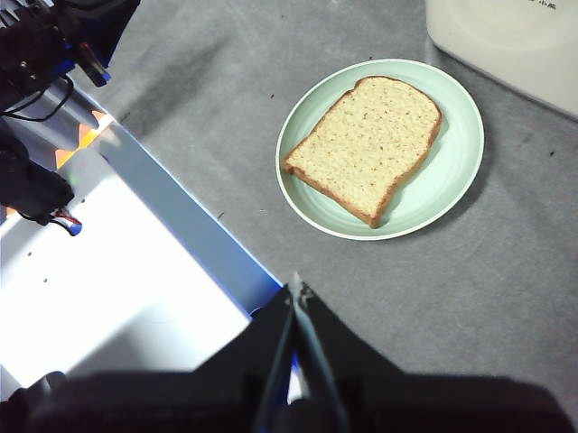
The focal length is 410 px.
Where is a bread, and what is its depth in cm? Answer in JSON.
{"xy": [366, 145], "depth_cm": 40.1}
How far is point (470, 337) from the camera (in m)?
0.335
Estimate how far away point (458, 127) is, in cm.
39.3
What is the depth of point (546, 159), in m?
0.367
